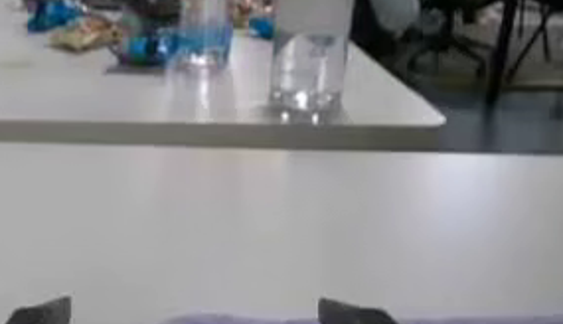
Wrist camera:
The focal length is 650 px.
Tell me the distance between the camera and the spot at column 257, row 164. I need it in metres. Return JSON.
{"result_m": 0.49}
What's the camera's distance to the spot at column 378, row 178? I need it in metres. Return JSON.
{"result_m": 0.49}
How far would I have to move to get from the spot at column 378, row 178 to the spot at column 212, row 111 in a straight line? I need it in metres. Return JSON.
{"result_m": 0.17}
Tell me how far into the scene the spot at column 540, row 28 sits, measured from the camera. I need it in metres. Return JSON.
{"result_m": 3.85}
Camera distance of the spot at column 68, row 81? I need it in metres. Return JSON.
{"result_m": 0.65}
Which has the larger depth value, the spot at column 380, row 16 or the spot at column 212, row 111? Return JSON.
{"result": "spot at column 380, row 16"}
